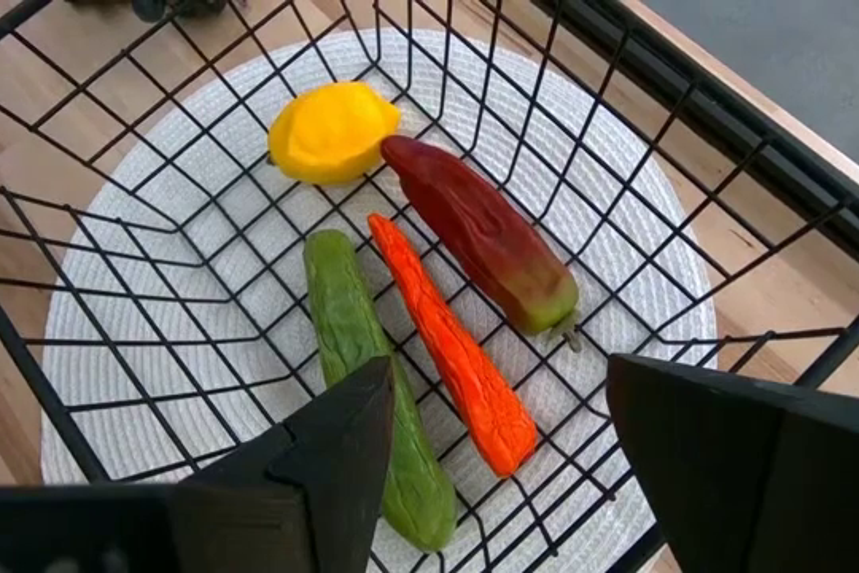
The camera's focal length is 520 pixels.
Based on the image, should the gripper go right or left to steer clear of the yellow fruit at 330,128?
right

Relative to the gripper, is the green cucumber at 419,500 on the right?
No.

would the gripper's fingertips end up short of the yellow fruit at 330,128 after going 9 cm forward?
Yes.

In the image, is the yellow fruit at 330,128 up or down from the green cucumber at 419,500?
up

